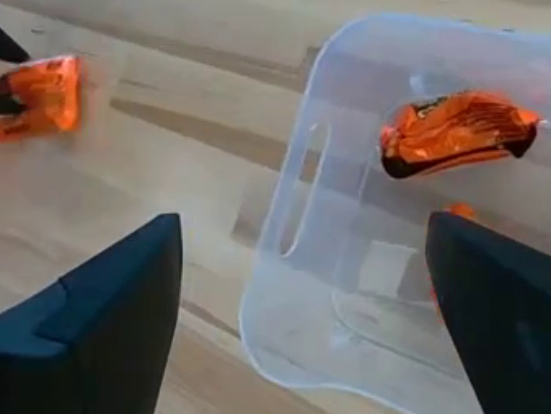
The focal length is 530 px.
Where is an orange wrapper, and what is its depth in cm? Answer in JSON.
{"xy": [458, 129], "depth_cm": 23.2}
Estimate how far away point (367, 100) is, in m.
0.27
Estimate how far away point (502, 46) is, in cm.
25.0
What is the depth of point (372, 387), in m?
0.25
